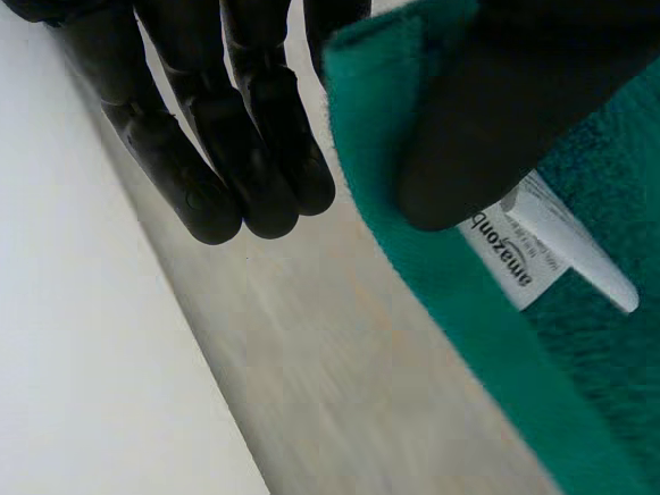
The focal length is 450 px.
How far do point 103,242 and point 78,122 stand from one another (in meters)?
0.232

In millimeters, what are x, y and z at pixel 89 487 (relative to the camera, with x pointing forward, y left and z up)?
(519, 285, -285)

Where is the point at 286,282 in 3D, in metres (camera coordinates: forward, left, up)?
(0.560, 0.054, -0.043)

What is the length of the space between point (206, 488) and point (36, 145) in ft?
1.857

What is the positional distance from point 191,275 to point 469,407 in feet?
1.245

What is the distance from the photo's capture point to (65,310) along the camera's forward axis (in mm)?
589

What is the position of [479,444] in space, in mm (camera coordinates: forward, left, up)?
(466, -155, -205)

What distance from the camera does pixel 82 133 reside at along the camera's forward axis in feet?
2.347

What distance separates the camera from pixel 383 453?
486 millimetres

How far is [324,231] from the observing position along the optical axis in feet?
1.860

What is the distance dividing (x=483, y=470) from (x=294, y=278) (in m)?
0.294

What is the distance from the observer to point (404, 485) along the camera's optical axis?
473mm

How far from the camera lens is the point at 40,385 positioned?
1.786 feet

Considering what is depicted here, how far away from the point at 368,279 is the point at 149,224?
0.334m

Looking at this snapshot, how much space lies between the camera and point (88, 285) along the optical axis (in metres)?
0.611

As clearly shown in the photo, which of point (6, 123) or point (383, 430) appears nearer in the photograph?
point (383, 430)

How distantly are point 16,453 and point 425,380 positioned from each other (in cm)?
48.0

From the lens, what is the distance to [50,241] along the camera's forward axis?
62.3 cm

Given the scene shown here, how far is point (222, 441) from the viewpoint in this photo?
1.746 ft
